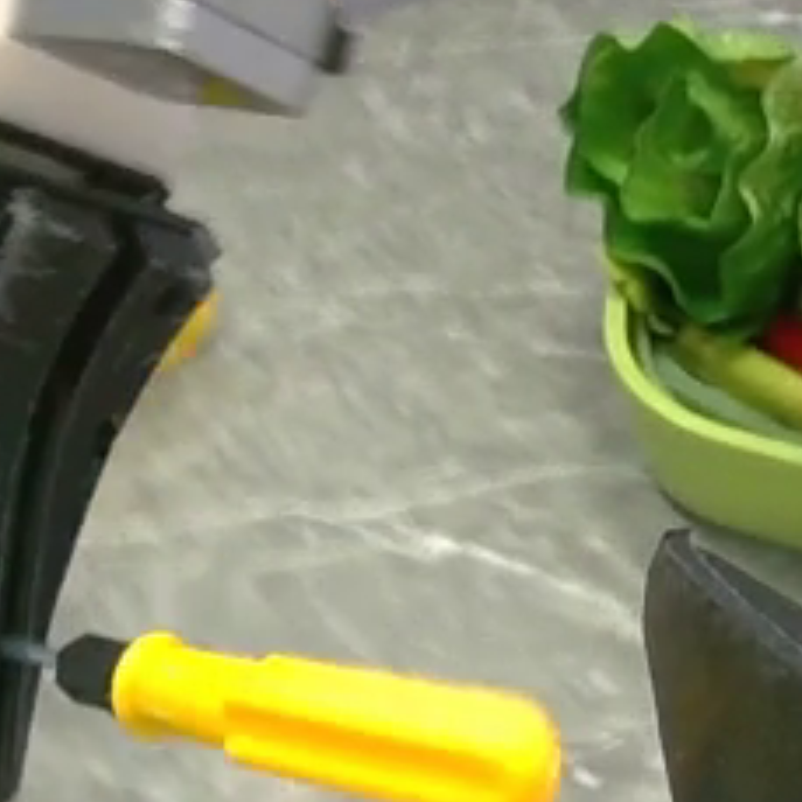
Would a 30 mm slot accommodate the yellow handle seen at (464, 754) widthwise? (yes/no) Yes
